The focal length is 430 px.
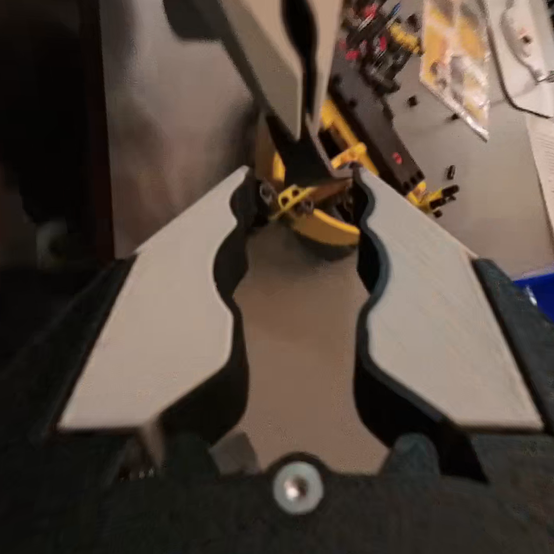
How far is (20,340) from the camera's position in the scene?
26.9 cm

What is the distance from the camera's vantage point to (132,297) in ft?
0.290

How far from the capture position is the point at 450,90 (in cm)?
42.1

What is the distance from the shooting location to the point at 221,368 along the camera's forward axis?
0.074 meters

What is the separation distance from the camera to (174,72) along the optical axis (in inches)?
9.33

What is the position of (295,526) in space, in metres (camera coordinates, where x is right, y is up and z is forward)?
(0.002, -0.028, 0.054)

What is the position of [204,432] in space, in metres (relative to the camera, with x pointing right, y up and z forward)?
(-0.011, -0.024, 0.076)

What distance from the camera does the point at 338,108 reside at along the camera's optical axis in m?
0.231

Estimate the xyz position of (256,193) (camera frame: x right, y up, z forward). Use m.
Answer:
(-0.009, 0.041, 0.202)

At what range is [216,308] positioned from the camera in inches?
3.35

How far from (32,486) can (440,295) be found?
0.233ft

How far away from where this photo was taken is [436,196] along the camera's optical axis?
0.253 metres

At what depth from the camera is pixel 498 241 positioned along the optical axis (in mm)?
437
